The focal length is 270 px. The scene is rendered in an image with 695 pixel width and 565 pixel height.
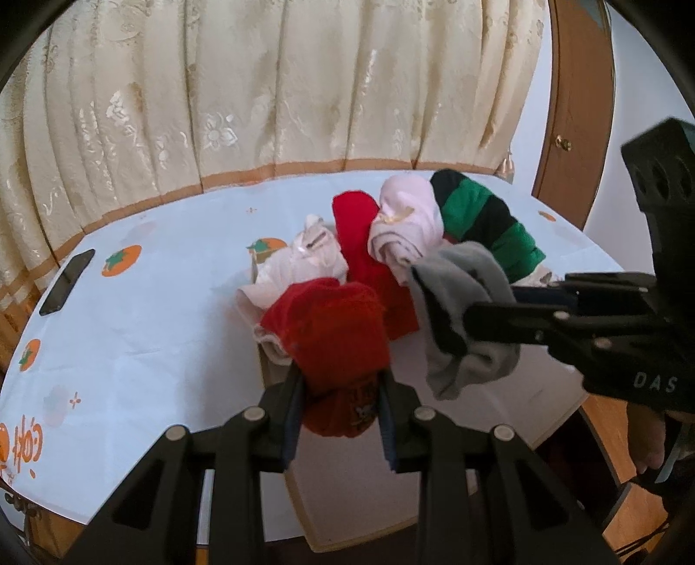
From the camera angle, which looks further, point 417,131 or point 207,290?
point 417,131

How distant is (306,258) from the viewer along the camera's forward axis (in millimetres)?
199

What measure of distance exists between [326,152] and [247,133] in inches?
7.11

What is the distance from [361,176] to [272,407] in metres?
0.561

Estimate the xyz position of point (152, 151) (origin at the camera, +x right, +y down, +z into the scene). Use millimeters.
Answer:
(-375, -291, 373)

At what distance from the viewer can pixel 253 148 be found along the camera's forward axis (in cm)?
46.5

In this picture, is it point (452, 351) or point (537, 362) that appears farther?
point (537, 362)

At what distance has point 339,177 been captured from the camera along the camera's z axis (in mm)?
541

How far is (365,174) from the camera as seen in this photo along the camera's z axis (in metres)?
0.564

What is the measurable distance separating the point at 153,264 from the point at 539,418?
0.472m

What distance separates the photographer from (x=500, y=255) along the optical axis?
203 millimetres

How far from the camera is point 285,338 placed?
0.348 ft

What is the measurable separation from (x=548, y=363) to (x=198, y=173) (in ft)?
2.141

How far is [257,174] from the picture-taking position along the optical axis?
0.511m

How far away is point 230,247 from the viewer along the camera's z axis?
0.327 metres

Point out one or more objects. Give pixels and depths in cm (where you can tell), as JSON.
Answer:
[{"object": "red rolled underwear", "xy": [334, 343], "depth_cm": 10.0}, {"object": "wooden door", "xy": [569, 108]}, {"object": "black phone", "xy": [67, 283]}, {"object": "pale blue persimmon-print cloth", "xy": [130, 326], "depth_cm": 22.0}]

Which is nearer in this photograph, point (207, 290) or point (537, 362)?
point (537, 362)

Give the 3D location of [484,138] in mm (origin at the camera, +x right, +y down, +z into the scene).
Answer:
(411, -450, 574)
